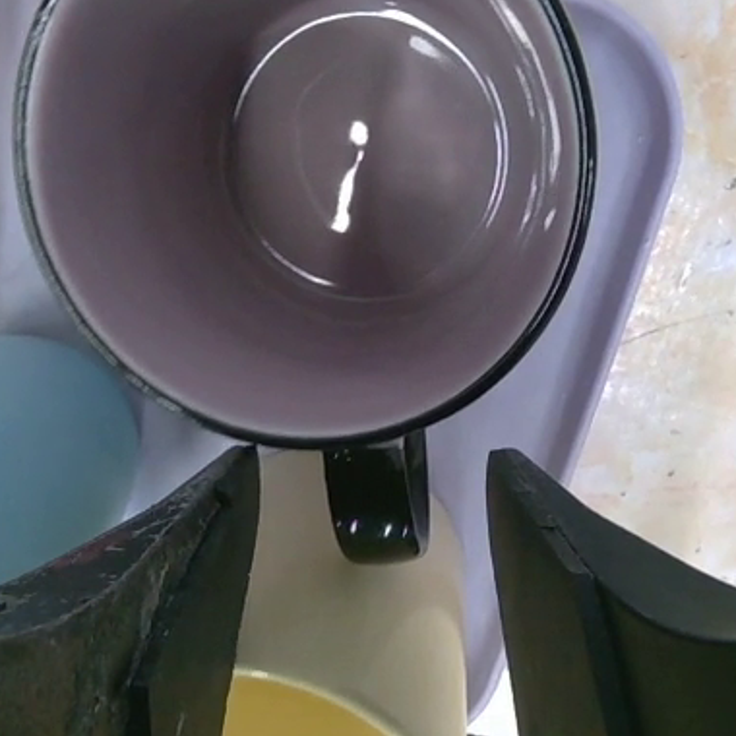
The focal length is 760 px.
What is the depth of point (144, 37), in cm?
11.5
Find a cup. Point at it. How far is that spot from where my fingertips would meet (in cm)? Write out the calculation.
Where the fingertips would meet: pixel (374, 466), depth: about 14.9 cm
Cup: pixel (305, 132), depth: about 14.2 cm
Forward = object depth - fingertip depth = 14.2 - 14.9 = -0.7 cm
Right of the fingertips: about -1.3 cm
Down from the fingertips: about -6.3 cm
Straight-line distance = sqrt(forward^2 + right^2 + down^2) = sqrt((-0.7)^2 + (-1.3)^2 + (-6.3)^2) = 6.5 cm
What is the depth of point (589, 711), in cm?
8.1
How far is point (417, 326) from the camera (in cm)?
14.3
